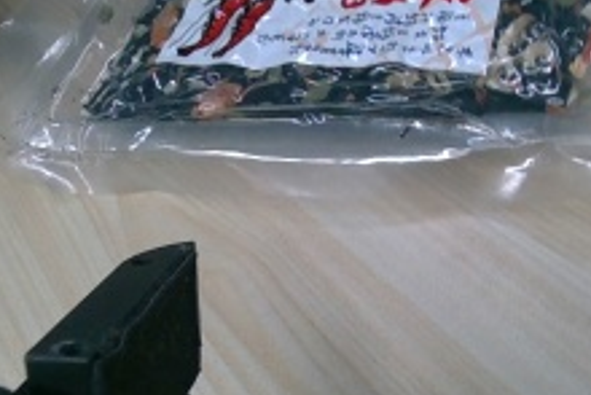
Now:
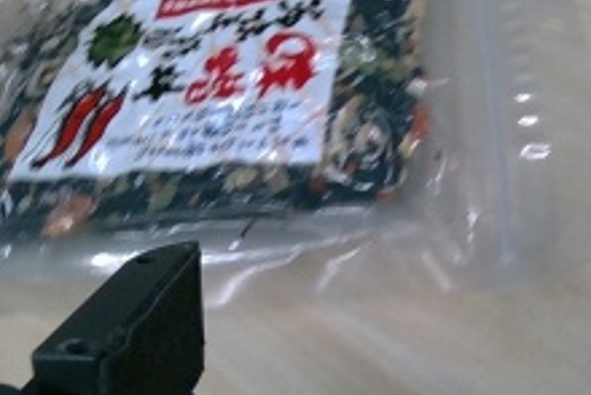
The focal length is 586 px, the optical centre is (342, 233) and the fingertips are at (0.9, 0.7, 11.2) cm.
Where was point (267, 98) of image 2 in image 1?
[430, 8]
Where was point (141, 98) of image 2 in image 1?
out of view
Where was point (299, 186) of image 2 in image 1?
[464, 93]
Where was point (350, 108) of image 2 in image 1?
[518, 26]
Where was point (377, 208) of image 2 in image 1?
[547, 119]
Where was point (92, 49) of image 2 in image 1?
out of view
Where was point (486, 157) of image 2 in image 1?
out of view
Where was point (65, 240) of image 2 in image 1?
[214, 122]
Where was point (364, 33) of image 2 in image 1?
out of view
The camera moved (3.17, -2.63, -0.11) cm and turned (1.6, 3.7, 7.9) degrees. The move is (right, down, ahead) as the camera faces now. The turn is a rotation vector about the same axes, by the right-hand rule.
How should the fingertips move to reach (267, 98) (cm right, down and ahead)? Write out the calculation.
In image 1: (430, 8)
Lens distortion: small
Corrected for the turn = (430, 8) rotated by (-1.6, -3.7, -7.9) degrees = (361, 21)
Disparity in x = 361 - 267 = 94 px
Pixels from centre = 361 - 342 = 19 px
Depth = (focal length · move right - pixels from centre · move ahead) / disparity = (586 · 3.17 - 19 · (-0.11)) / 94 = (1857.62 - (-2.09)) / 94 = 1859.71 / 94 = 19.8 cm
Right of the camera = (x - centre x) · depth / focal length = (267 - 342) · 19.8 / 586 = -2.5 cm
Down from the camera = (y - centre y) · depth / focal length = (98 - 233) · 19.8 / 586 = -4.6 cm
From the fingertips = (right, down, depth) - fingertips = (-2.5, -4.6, 19.8) - (0.9, 0.7, 11.2) = (-3.4, -5.3, 8.6) cm
If I closed now, would that point be between the fingertips? no
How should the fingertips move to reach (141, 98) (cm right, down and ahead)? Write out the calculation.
In image 1: out of view, so can't triangulate
Depth ≈ 21.4 cm
Right of the camera = (x - centre x) · depth / focal length = (141 - 342) · 21.4 / 586 = -7.3 cm
Down from the camera = (y - centre y) · depth / focal length = (98 - 233) · 21.4 / 586 = -4.9 cm
From the fingertips = (right, down, depth) - fingertips = (-7.3, -4.9, 21.4) - (0.9, 0.7, 11.2) = (-8.2, -5.6, 10.2) cm
If I closed now, would that point be between the fingertips? no
